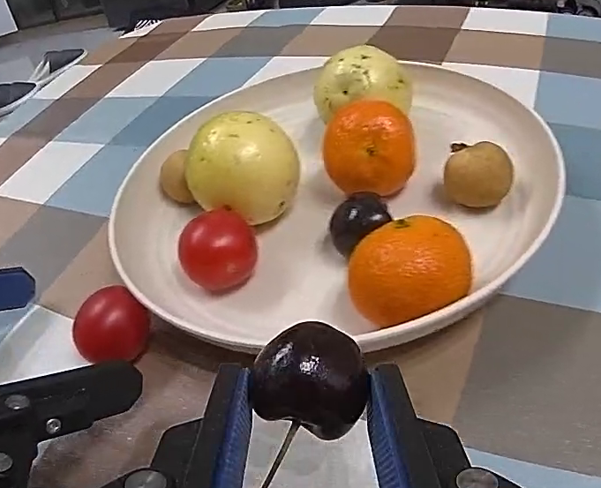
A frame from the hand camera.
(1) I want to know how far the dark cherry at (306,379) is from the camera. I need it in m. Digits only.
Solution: 0.119
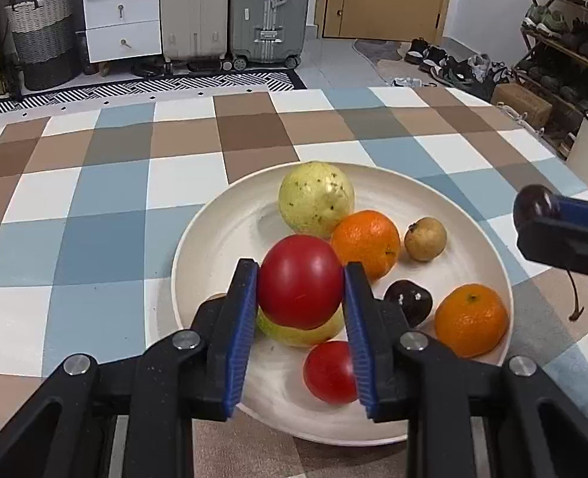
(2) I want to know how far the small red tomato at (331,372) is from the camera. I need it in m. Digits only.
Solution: 0.180
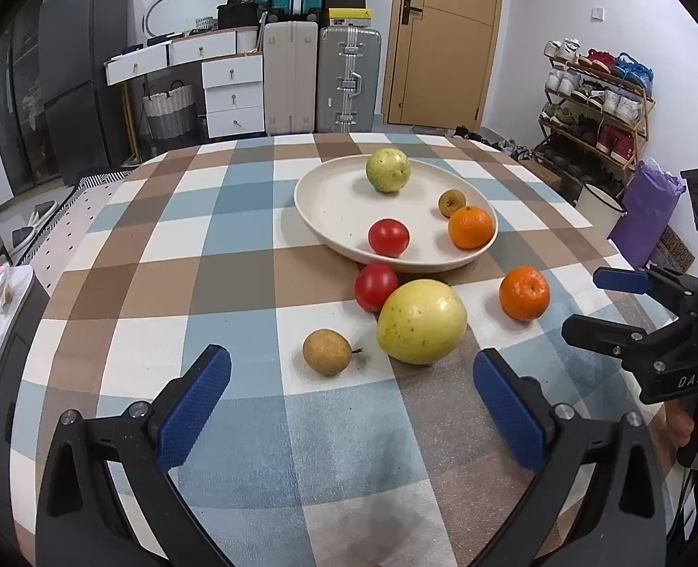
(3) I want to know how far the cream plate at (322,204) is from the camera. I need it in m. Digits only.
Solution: 0.329
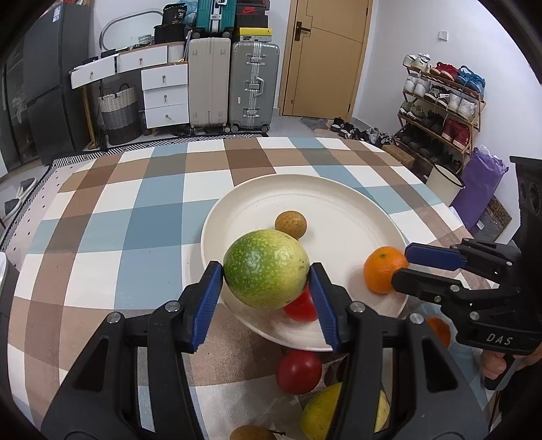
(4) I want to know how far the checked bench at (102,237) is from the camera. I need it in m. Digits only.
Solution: 0.207
